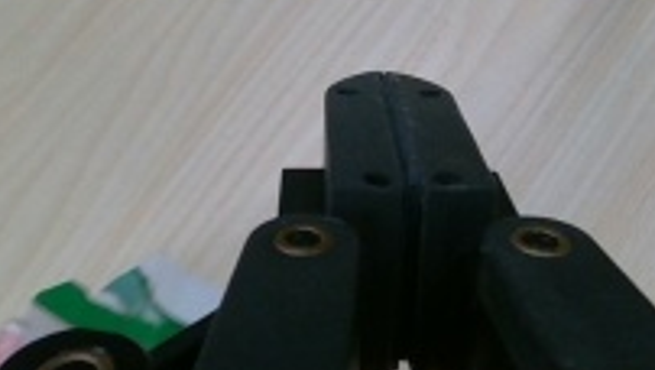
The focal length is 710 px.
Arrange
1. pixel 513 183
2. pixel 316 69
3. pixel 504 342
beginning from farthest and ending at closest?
pixel 316 69
pixel 513 183
pixel 504 342

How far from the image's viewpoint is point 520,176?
0.223 meters

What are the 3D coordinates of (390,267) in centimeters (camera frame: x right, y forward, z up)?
(0.8, 8.6, -1.0)

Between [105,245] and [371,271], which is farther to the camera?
[105,245]

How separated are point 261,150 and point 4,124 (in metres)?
0.124

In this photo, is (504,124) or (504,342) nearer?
(504,342)

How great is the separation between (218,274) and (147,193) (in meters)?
0.047

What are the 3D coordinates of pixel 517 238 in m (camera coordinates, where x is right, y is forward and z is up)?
(0.021, 0.078, -0.006)

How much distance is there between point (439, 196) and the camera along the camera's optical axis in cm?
8.4

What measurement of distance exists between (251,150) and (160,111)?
0.152 feet

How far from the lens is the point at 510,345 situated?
0.229 ft

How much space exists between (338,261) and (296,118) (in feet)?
0.616

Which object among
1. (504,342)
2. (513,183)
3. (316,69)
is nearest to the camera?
(504,342)

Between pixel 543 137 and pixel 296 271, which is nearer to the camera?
pixel 296 271

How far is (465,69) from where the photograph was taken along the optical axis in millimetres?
244

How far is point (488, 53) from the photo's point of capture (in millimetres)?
244

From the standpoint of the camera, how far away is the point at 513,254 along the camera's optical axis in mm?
75

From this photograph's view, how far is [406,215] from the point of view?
0.285 feet

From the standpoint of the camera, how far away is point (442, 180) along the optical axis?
0.087 m

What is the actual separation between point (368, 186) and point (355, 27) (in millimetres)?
191

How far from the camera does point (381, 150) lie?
0.308 ft

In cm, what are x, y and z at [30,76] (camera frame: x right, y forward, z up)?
(-13.2, 31.0, 4.8)

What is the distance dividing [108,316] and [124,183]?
0.337 ft
